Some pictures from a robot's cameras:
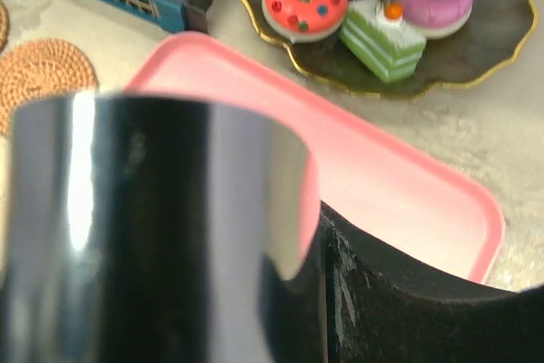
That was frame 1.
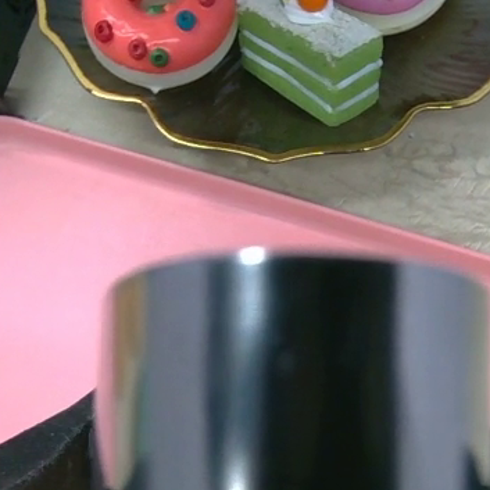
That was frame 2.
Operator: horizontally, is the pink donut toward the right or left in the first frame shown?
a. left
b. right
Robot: b
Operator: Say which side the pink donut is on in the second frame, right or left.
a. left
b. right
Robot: a
